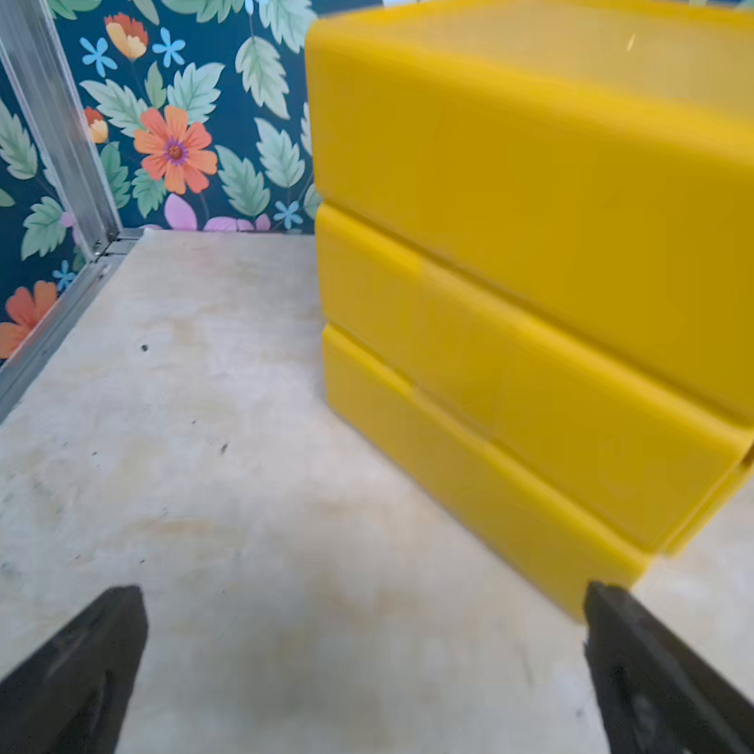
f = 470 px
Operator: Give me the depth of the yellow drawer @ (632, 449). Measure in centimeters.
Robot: 17.4
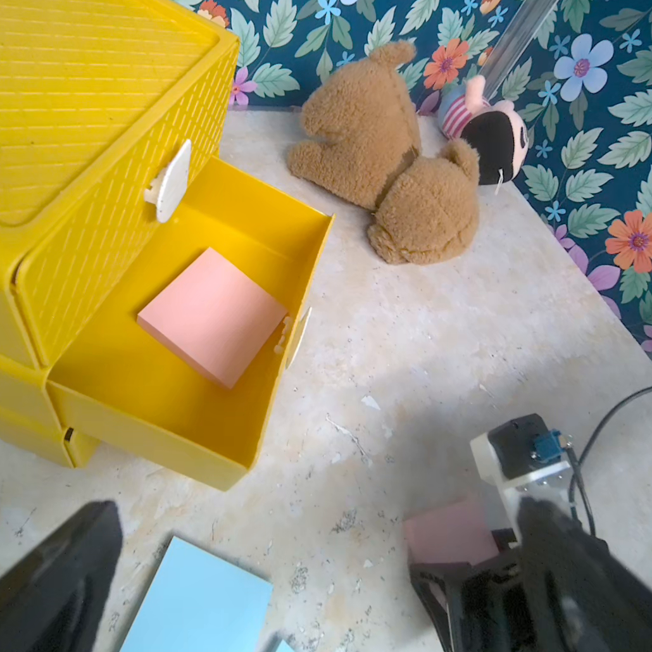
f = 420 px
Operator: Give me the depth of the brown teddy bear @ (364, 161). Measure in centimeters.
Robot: 47.4
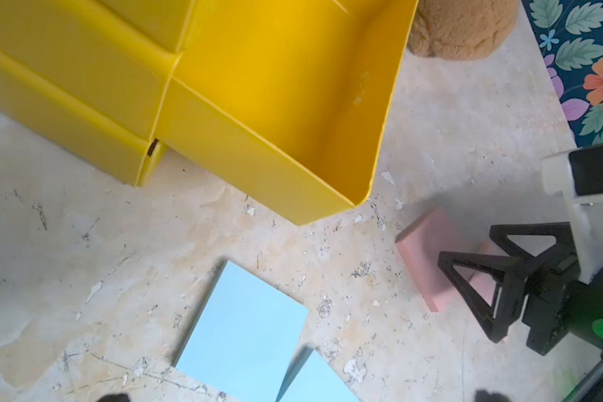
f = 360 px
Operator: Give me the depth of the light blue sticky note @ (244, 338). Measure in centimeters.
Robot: 26.3
